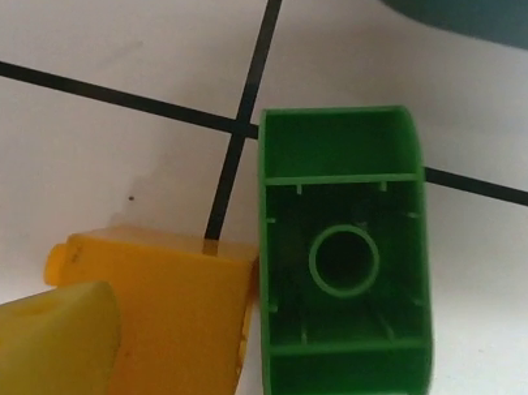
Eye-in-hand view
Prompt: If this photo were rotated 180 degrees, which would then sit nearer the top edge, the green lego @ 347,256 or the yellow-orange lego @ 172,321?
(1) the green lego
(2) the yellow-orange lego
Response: 2

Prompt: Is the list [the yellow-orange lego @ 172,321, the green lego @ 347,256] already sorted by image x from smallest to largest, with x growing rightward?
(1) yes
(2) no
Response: 1

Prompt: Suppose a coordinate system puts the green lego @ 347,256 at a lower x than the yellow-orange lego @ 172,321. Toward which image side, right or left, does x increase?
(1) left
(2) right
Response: 1

